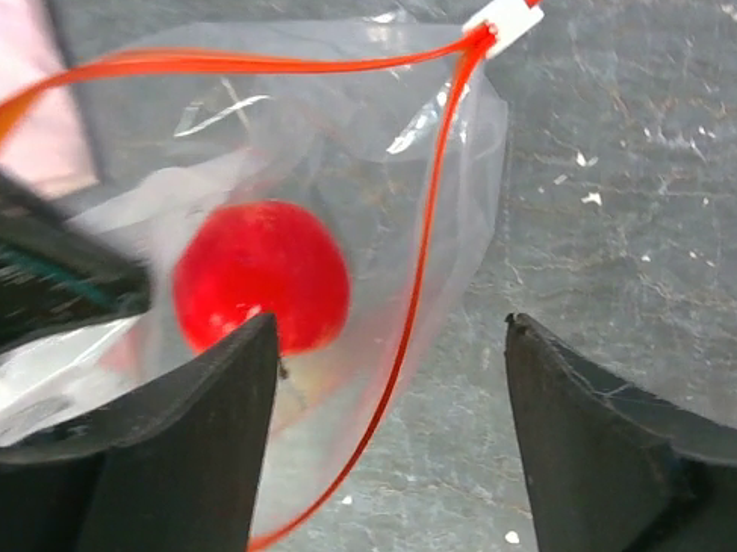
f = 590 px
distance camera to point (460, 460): 346 mm
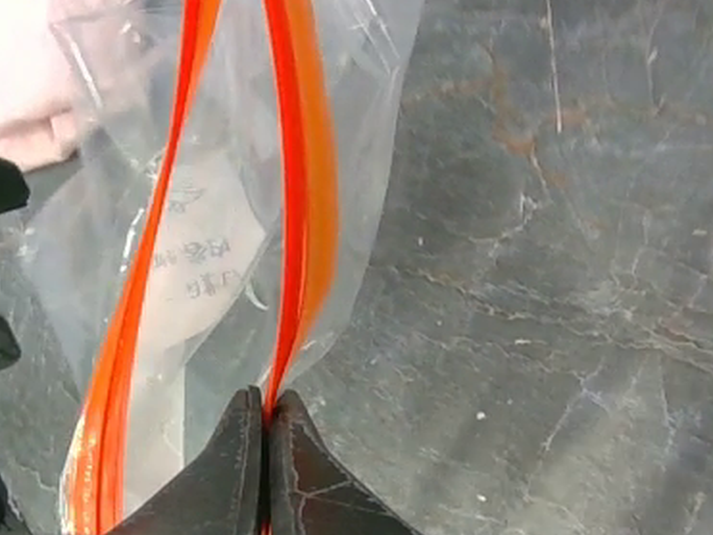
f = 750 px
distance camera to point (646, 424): 215 mm
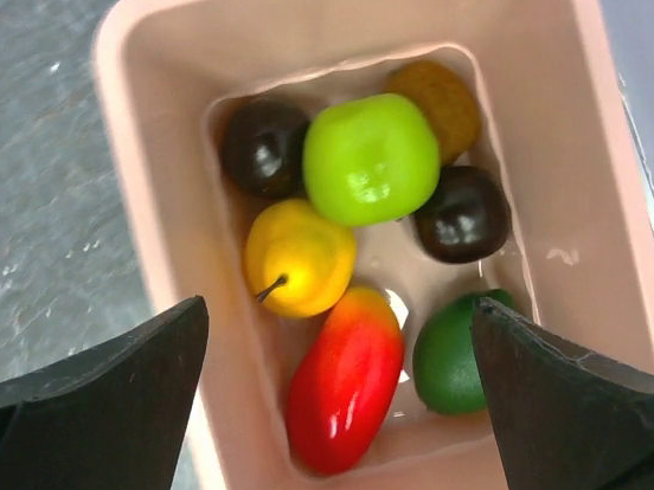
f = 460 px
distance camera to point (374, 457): 303 mm
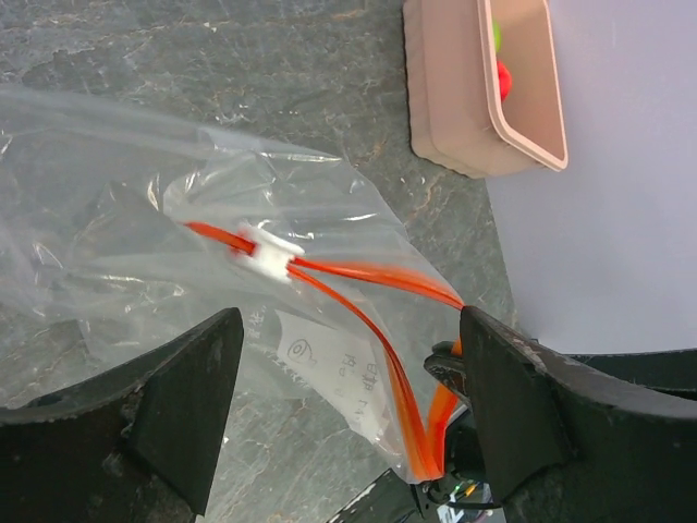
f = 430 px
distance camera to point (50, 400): 76 mm
